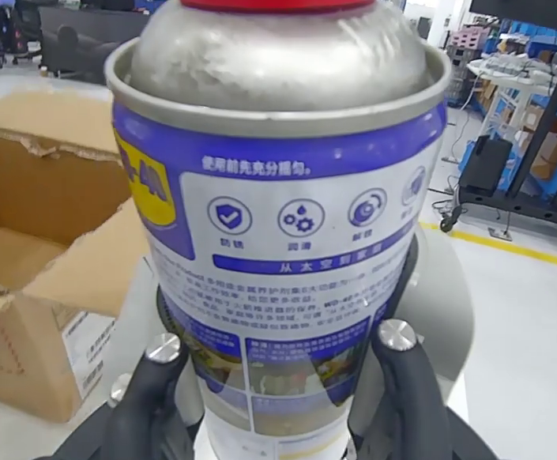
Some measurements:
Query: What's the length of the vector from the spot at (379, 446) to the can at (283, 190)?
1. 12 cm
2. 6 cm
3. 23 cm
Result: 2
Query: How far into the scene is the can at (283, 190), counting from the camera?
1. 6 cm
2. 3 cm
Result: 1
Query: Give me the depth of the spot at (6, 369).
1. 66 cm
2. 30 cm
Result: 2
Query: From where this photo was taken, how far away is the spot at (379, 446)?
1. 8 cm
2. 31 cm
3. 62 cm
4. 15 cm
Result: 1
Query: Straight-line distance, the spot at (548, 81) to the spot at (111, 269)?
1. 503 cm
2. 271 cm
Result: 2
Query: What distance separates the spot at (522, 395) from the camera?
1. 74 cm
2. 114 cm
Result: 2
